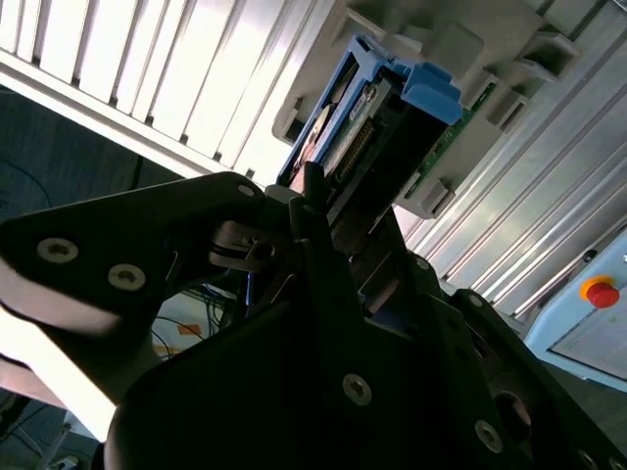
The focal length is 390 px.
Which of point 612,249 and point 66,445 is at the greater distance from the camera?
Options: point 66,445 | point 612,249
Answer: point 66,445
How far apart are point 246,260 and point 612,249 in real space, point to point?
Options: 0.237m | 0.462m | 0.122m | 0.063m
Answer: 0.462m
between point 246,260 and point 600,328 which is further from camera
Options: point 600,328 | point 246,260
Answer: point 600,328
